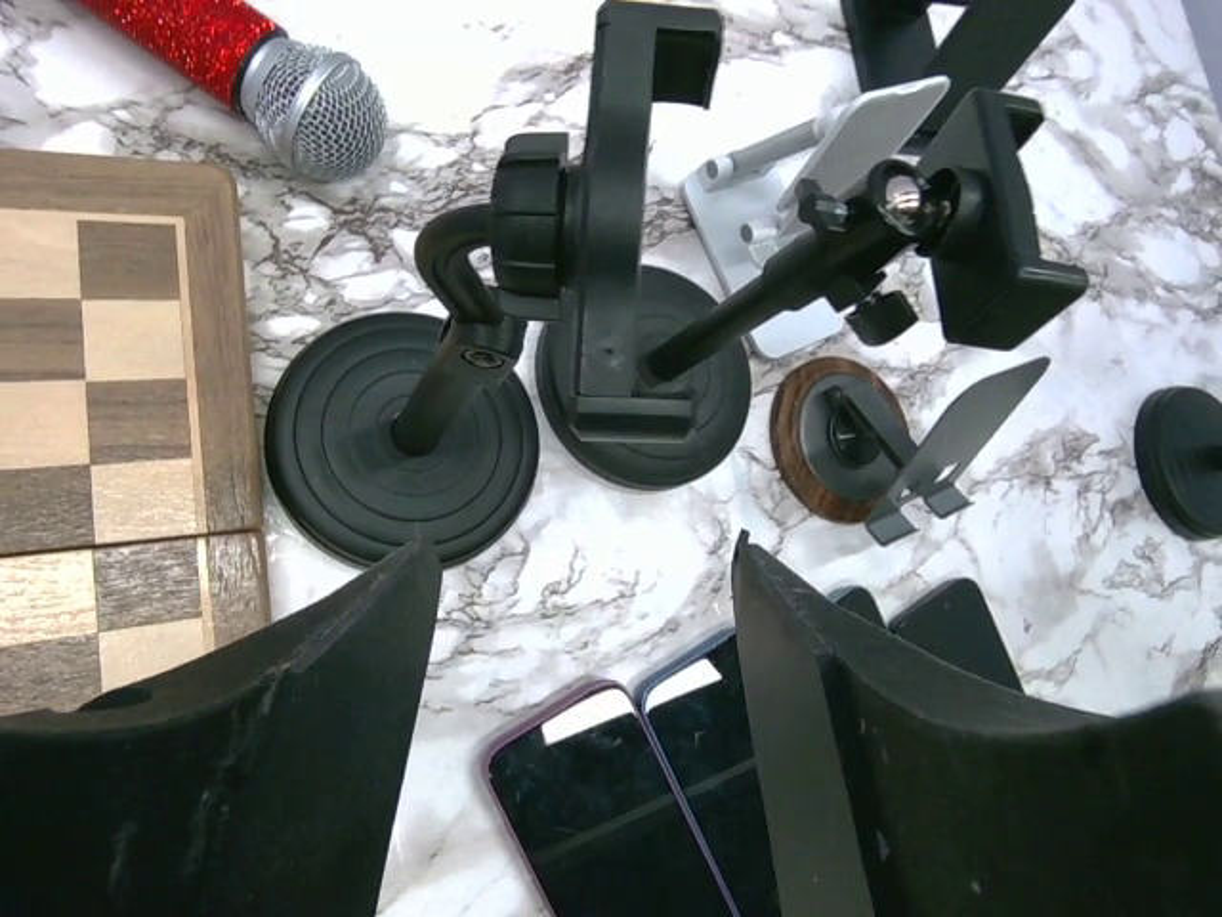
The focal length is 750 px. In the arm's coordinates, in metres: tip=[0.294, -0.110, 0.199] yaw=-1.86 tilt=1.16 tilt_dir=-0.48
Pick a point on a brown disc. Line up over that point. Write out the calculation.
Brown disc: at (812, 491)
Going straight down, the gripper lands at: (427, 610)
Gap right in the image ≈ 0.195 m
Gap up in the image ≈ 0.065 m
Image right, in the arm's axes = (cos(yaw), sin(yaw)) = (cos(-1.86), sin(-1.86)) = (-0.285, -0.958)
Image up, in the arm's axes = (-sin(yaw), cos(yaw)) = (0.958, -0.285)
Move = gap right · image right + gap up · image up = 0.195 · (-0.285, -0.958) + 0.065 · (0.958, -0.285) = (0.007, -0.205) m
Goal = tip + move = (0.294, -0.110) + (0.007, -0.205) = (0.301, -0.315) m
Distance to move = √(0.007² + (-0.205)²) = 0.205 m
Lined up to begin with (within 0.02 m)? 0.205 ≥ 0.02, so no
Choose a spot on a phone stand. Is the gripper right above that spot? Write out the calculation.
Phone stand: at (846, 453)
Going straight down, the gripper lands at: (427, 610)
Gap right in the image ≈ 0.213 m
Gap up in the image ≈ 0.086 m
Image right, in the arm's axes = (cos(yaw), sin(yaw)) = (cos(-1.86), sin(-1.86)) = (-0.285, -0.958)
Image up, in the arm's axes = (-sin(yaw), cos(yaw)) = (0.958, -0.285)
Move = gap right · image right + gap up · image up = 0.213 · (-0.285, -0.958) + 0.086 · (0.958, -0.285) = (0.022, -0.229) m
Goal = tip + move = (0.294, -0.110) + (0.022, -0.229) = (0.316, -0.339) m
Distance to move = √(0.022² + (-0.229)²) = 0.230 m
Lined up (within 0.02 m)? 0.230 ≥ 0.02, so no
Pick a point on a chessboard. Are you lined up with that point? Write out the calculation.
Chessboard: at (134, 572)
Going straight down, the gripper lands at: (427, 610)
Gap right in the image ≈ -0.104 m
Gap up in the image ≈ 0.009 m
Image right, in the arm's axes = (cos(yaw), sin(yaw)) = (cos(-1.86), sin(-1.86)) = (-0.285, -0.958)
Image up, in the arm's axes = (-sin(yaw), cos(yaw)) = (0.958, -0.285)
Move = gap right · image right + gap up · image up = -0.104 · (-0.285, -0.958) + 0.009 · (0.958, -0.285) = (0.038, 0.097) m
Goal = tip + move = (0.294, -0.110) + (0.038, 0.097) = (0.332, -0.013) m
Distance to move = √(0.038² + 0.097²) = 0.104 m
Lined up (within 0.02 m)? 0.104 ≥ 0.02, so no
